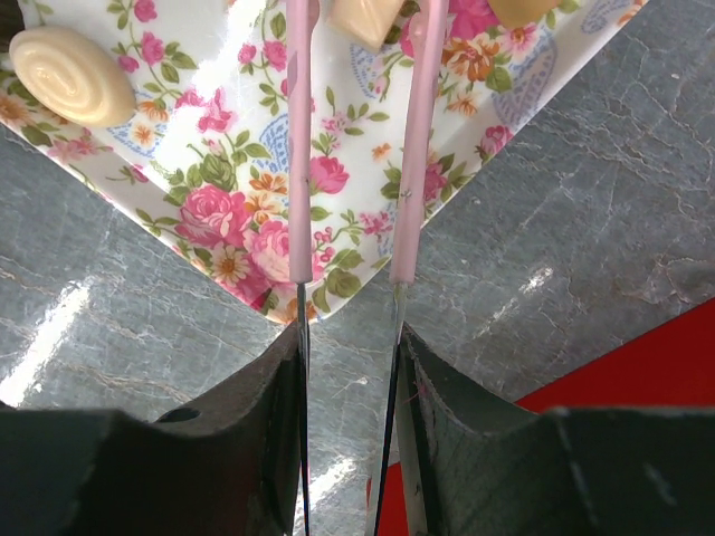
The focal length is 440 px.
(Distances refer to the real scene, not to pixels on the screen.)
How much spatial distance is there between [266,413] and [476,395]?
0.129 ft

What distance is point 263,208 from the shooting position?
17.1 cm

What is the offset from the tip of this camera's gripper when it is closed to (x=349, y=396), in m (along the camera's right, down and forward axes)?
(-0.001, 0.041, 0.060)

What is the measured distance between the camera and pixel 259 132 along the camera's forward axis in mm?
160

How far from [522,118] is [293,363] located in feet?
0.361

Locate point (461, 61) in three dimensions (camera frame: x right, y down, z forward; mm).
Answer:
(37, -72, 152)

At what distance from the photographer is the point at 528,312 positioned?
0.193 meters

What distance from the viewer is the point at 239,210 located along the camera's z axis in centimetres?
17.1

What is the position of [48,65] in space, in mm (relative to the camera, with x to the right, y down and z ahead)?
(-98, -65, 139)

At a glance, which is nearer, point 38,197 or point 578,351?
point 38,197

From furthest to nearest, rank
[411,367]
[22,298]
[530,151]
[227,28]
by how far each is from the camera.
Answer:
[22,298], [530,151], [227,28], [411,367]

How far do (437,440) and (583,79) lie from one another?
0.149 meters

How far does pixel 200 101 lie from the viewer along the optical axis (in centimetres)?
15.5

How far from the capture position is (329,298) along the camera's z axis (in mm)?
175

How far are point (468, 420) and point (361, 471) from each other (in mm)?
181

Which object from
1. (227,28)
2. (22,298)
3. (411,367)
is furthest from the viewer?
(22,298)

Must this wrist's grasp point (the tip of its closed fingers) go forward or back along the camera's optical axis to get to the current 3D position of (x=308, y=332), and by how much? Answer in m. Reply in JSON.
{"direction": "forward", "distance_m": 0.036}

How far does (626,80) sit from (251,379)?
165mm

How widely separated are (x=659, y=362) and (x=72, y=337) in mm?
257

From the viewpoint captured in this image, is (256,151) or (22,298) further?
(22,298)

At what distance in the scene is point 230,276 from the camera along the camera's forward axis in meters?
0.170

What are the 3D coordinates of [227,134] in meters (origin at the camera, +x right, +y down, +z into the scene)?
(-0.047, -0.049, 0.160)

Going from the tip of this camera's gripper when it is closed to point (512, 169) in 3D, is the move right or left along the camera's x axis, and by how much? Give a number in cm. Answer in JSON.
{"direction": "right", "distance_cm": 6.3}

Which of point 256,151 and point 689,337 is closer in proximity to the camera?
point 256,151

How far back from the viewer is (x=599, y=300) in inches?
7.54

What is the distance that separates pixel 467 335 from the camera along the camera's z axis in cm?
19.7

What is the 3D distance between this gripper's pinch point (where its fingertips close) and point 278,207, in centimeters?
5.7
